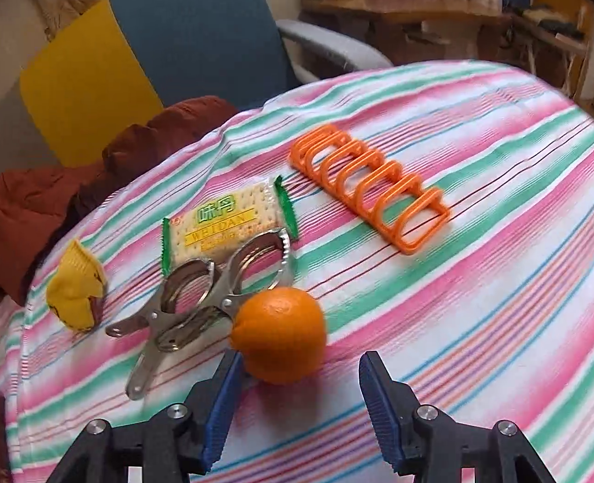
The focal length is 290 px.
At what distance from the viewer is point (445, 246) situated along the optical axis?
0.167 m

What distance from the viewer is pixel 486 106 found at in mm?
239

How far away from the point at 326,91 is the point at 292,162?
0.414 ft

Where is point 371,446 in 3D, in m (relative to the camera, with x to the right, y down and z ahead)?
(0.038, 0.102, 0.113)

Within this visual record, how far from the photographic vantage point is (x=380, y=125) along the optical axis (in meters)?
0.246

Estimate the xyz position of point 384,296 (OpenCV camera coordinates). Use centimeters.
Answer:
(5.1, 3.1, 16.0)

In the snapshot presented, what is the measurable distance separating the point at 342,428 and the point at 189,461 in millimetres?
94

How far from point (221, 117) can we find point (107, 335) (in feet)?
0.994

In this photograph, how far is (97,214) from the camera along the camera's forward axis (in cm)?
30.2

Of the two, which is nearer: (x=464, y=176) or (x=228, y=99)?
(x=464, y=176)

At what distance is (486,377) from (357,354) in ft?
0.251

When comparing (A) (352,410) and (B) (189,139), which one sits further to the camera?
(B) (189,139)

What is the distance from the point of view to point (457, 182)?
0.192 metres

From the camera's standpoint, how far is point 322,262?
0.182 meters

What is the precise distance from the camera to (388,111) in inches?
10.06

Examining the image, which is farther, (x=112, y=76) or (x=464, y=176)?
(x=112, y=76)

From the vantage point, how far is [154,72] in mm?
597

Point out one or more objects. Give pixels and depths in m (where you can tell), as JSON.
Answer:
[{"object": "biscuit packet", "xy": [226, 226], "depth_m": 0.197}, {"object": "yellow sock", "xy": [76, 289], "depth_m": 0.184}, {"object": "orange plastic rack", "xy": [370, 189]}, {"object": "striped tablecloth", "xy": [509, 282], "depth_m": 0.142}, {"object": "metal clamp", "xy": [203, 300], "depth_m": 0.169}]
